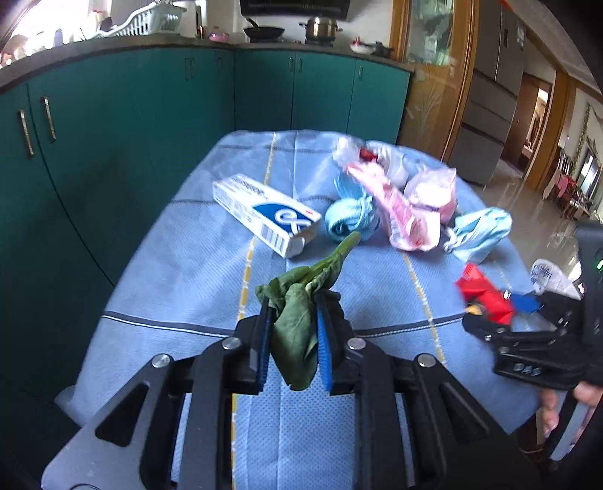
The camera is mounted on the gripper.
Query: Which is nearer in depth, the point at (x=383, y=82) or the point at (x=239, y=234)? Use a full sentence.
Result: Comparing how far the point at (x=383, y=82) and the point at (x=239, y=234) are from the camera, the nearer is the point at (x=239, y=234).
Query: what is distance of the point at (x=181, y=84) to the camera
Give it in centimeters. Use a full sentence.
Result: The point at (x=181, y=84) appears at a camera distance of 68.6 cm.
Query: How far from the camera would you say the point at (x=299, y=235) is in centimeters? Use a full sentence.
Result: The image puts the point at (x=299, y=235) at a depth of 19.9 cm.
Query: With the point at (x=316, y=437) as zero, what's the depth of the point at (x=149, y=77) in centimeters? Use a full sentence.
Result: The point at (x=149, y=77) is more remote from the camera than the point at (x=316, y=437) by 37.0 cm.
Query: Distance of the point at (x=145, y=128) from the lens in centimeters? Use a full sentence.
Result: The scene depth at the point at (x=145, y=128) is 54.6 cm.
